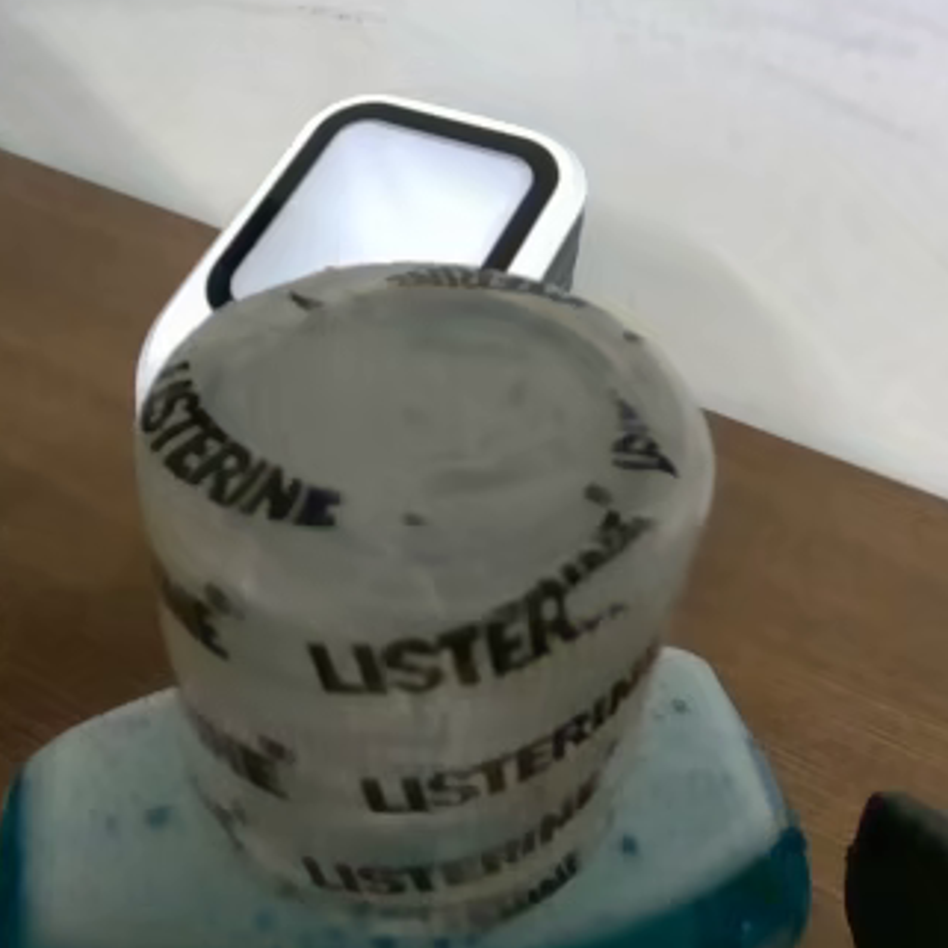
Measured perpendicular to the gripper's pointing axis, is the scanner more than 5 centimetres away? No.
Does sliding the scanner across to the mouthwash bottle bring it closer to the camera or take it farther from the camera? Closer.
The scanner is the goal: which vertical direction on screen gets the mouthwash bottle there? Up.
